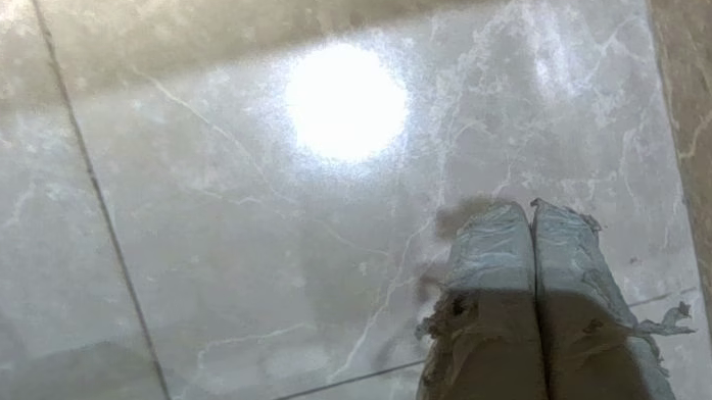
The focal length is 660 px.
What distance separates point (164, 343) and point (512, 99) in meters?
0.421

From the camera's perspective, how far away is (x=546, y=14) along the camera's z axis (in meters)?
0.635

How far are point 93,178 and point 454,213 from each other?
345 mm

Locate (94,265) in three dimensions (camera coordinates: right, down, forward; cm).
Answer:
(-24.8, 6.6, 67.9)

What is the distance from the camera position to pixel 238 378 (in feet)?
2.222

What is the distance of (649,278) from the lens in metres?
0.637

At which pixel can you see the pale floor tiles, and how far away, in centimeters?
[244, 231], 66.7 centimeters

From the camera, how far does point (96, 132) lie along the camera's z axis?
671 millimetres

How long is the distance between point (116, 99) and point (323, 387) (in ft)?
1.113

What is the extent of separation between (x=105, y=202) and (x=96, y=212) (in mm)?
13

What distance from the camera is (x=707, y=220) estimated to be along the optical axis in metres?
0.591

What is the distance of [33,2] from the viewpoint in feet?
2.191

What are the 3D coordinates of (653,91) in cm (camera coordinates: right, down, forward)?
(29.7, -11.1, 62.7)

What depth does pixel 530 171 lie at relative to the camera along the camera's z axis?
64.2 centimetres

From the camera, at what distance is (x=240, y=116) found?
66.2 centimetres
